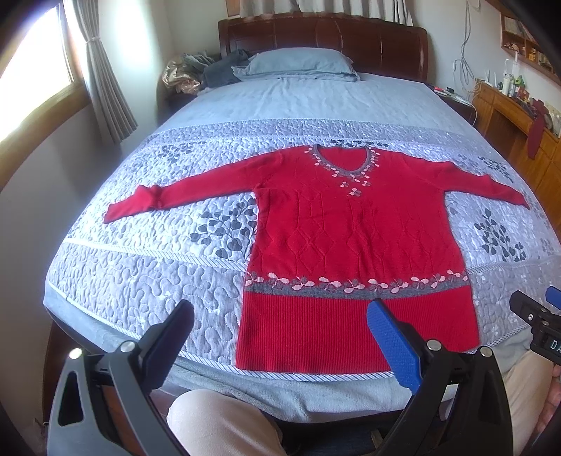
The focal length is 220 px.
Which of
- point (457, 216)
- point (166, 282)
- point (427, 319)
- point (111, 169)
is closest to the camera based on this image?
point (427, 319)

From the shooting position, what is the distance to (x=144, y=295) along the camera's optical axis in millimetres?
309

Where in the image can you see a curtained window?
(39, 63)

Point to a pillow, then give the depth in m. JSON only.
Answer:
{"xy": [298, 63], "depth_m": 1.080}

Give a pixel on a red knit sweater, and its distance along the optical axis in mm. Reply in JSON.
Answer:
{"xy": [351, 228], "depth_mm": 377}

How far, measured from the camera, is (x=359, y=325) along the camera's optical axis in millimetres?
270

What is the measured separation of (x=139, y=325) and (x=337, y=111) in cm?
96.6

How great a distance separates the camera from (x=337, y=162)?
535 millimetres

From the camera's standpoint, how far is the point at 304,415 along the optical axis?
8.77 inches

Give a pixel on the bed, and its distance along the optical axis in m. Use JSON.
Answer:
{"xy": [140, 281], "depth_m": 0.326}

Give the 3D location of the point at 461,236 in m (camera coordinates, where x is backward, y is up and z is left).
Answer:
(-0.337, 0.005, -0.384)

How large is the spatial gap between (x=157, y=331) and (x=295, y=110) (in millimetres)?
936

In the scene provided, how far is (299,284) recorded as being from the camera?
313 millimetres

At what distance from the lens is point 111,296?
1.003ft

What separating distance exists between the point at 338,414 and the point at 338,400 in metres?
0.031

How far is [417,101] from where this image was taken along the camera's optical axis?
33.84 inches

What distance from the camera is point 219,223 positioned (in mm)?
408

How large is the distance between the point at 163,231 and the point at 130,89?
156.5cm

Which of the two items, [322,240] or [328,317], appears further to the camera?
[322,240]

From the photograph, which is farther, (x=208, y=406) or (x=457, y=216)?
(x=457, y=216)

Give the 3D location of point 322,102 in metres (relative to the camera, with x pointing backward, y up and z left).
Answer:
(-0.839, 0.627, -0.198)
